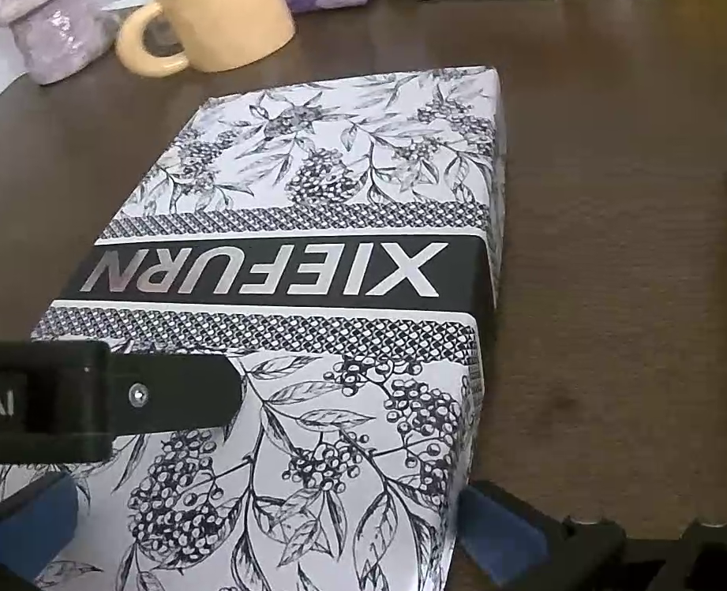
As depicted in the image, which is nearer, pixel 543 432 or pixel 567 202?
pixel 543 432

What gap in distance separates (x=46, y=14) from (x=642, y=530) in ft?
2.01

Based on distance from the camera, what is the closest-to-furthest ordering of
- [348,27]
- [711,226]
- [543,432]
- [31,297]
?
[543,432]
[711,226]
[31,297]
[348,27]

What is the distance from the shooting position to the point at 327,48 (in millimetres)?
416

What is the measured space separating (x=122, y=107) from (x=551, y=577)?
0.48m

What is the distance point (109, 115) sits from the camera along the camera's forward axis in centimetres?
44.5

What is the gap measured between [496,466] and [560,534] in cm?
9.7

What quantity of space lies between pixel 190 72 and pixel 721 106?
0.39 meters

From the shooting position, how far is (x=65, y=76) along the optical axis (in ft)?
1.77

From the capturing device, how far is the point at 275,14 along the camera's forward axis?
0.40 meters

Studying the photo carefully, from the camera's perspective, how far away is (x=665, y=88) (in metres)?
0.30

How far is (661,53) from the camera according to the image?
12.72 inches

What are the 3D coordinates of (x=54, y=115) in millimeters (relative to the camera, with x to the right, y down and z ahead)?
(-285, -178, 495)

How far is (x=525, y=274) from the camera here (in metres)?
0.23

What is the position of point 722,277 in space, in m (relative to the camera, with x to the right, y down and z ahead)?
(0.145, -0.010, 0.208)

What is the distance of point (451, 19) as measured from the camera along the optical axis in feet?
1.33

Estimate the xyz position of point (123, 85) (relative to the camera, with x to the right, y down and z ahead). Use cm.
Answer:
(-20.7, -19.3, 48.3)

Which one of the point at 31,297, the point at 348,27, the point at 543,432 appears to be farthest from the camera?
the point at 348,27

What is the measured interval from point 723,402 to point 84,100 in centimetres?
53.7

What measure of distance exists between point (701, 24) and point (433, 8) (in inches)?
8.04

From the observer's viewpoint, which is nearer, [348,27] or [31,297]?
[31,297]

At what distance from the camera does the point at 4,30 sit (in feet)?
1.93

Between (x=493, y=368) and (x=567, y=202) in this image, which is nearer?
(x=493, y=368)
